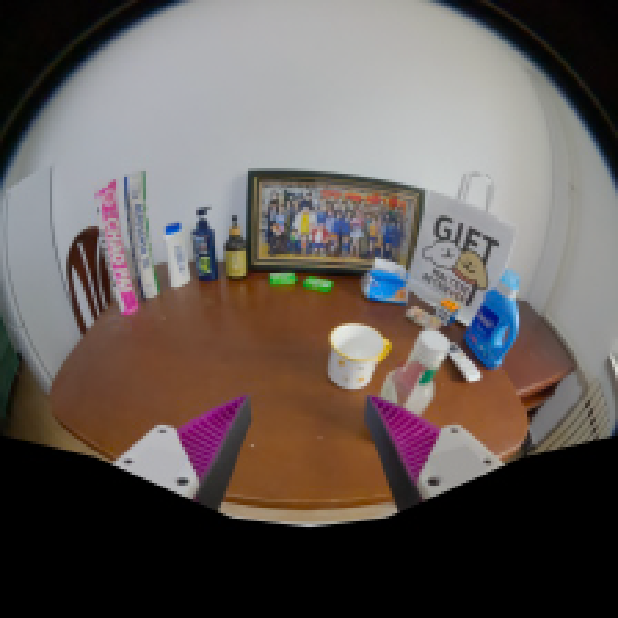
Please report the distance between the lens and point (164, 180). Give it in centimetres. No need to be exact.
=> ~67 cm.
What depth would a depth sensor at the camera report for point (304, 349)? Give it in centimetres. No need to be exact.
=> ~51 cm.
Report the depth value at point (486, 172). Give it in centimetres. No need to be exact.
=> ~70 cm.
Is point (335, 393) or is point (459, 263) the farther one from the camera?
=> Point (459, 263).
Say which is more distant from the camera: point (186, 395) or point (277, 288).
=> Point (277, 288).
